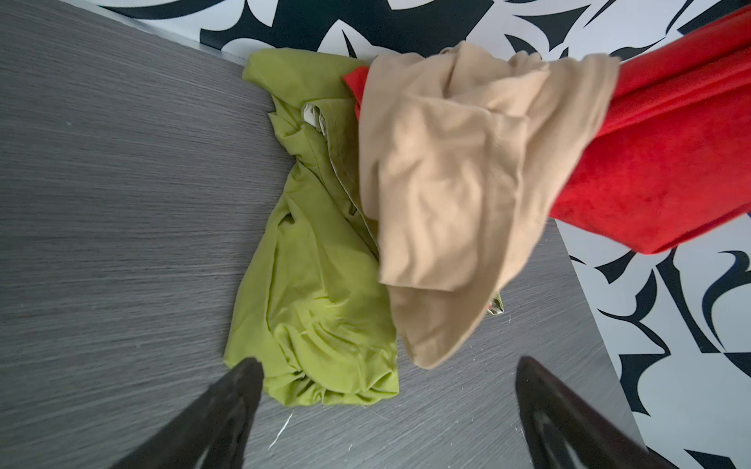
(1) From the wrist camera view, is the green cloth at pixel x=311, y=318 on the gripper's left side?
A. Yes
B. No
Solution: A. Yes
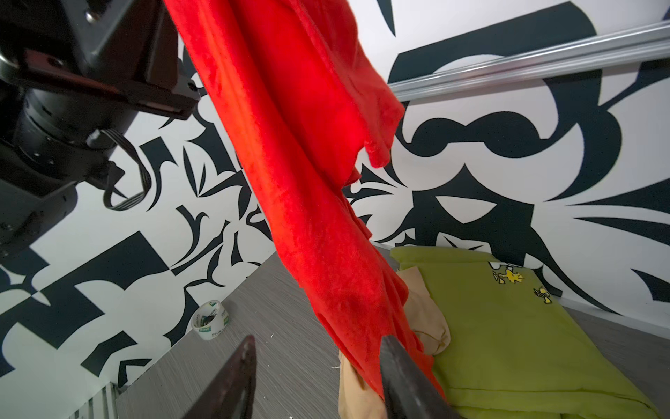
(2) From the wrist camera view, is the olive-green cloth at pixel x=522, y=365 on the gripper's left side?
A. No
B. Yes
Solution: A. No
